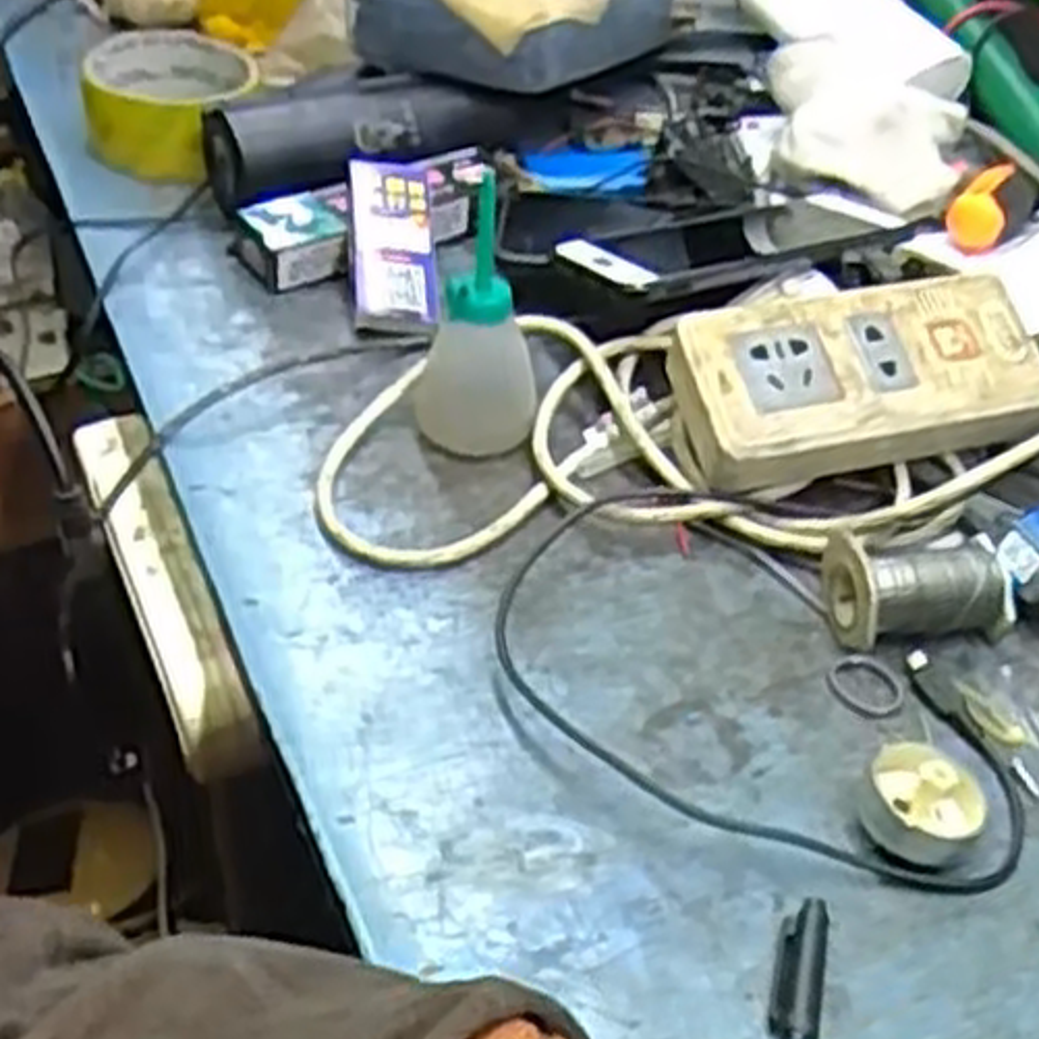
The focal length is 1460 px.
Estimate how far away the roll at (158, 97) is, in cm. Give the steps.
Opposite edges: (79, 81), (257, 81)
True span ~ 9.2 cm
Span in pixels = 257 - 79 = 178 px
Distance from the camera = focal length * true span / span in pixels = 1460 * 9.2 / 178 = 75.5 cm
